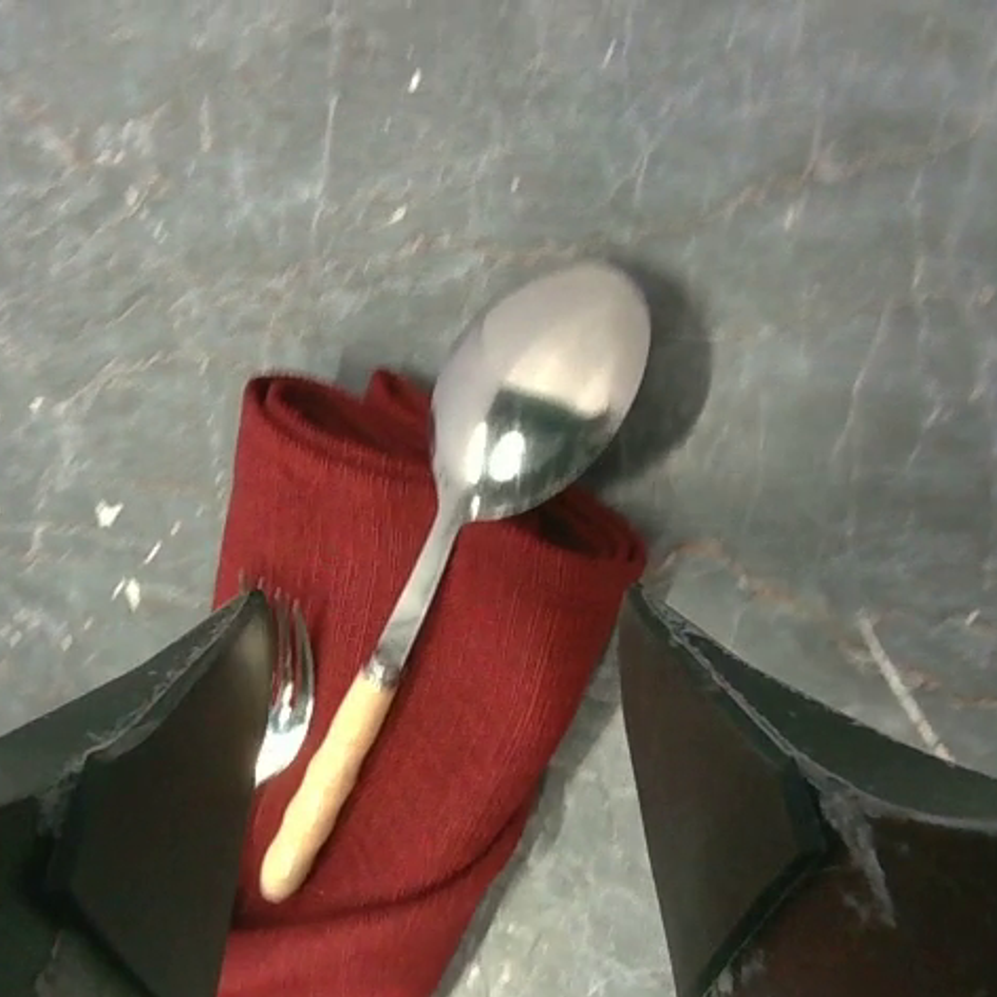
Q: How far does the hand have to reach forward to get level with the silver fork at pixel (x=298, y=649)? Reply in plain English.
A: 2.4 cm in the pointing direction.
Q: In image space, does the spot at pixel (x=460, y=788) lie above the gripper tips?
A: No.
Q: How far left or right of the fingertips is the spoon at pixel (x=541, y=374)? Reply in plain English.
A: Maybe 1.7 cm to the right.
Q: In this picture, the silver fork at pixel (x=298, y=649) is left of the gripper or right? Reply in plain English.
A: I'm going with left.
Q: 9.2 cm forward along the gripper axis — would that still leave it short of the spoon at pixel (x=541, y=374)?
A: no
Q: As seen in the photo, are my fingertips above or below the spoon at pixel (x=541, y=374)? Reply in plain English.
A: In the photo, the fingertips are below the spoon at pixel (x=541, y=374).
